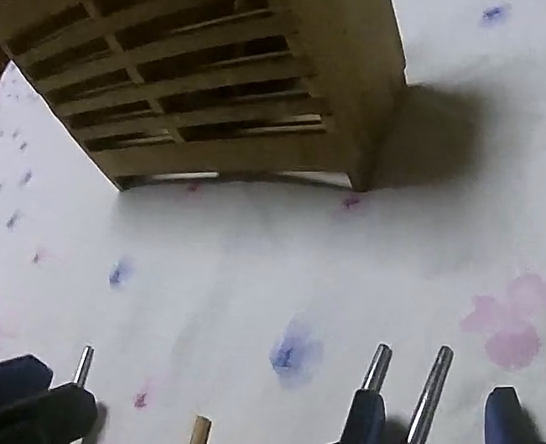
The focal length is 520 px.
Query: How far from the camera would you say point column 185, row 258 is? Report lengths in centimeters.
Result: Roughly 19.7 centimeters.
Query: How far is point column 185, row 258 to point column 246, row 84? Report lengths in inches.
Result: Roughly 2.7 inches.
